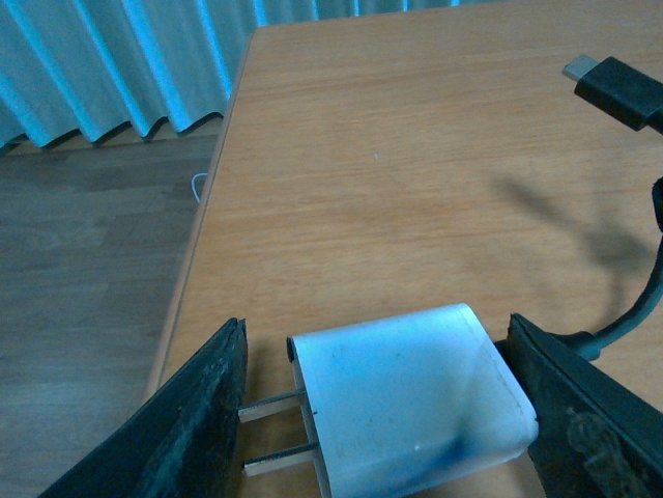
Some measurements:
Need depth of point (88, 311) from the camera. Looking through the camera, point (88, 311) is about 81.8 cm away.
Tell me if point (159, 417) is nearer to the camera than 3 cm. nope
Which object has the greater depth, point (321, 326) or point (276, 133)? Between point (321, 326) and point (276, 133), the more distant from the lens is point (276, 133).
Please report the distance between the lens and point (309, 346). The camera is separated from point (309, 346) by 9.2 cm.
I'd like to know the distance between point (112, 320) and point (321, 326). Measured in 3D, the distance from point (112, 320) to point (321, 326) is 79.5 cm.
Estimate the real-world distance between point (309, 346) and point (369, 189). Straight-line distance, point (309, 346) to point (369, 189): 10.5 cm.
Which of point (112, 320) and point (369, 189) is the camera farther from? Of point (112, 320) and point (369, 189), the more distant from the viewpoint is point (112, 320).
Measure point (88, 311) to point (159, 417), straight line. In the real scene, point (88, 311) and point (159, 417) are separated by 88.0 cm, point to point.
